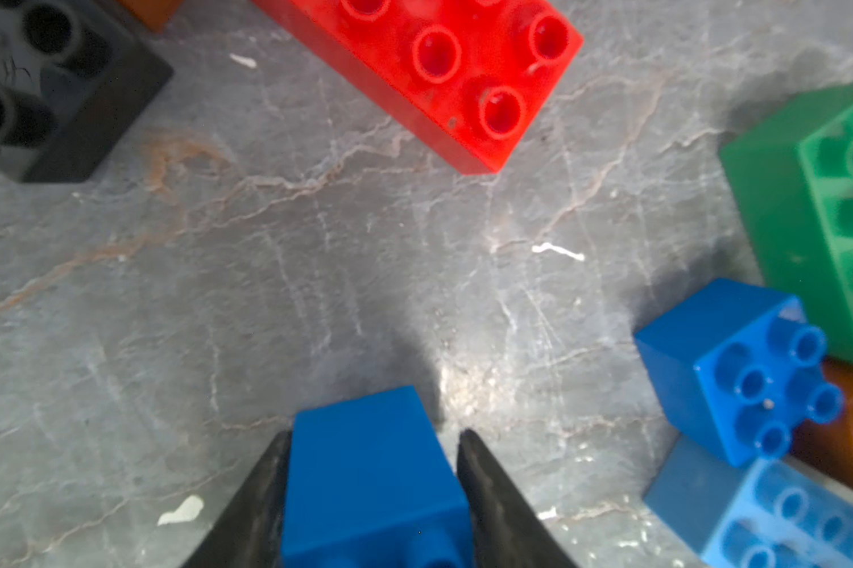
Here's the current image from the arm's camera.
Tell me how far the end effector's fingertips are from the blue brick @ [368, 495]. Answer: Around 2.7 cm
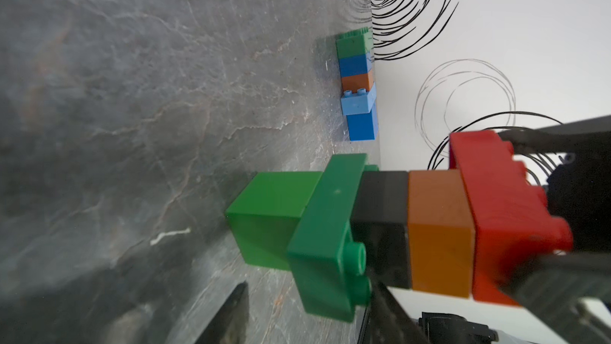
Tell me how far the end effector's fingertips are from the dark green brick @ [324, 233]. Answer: Around 2.5 cm
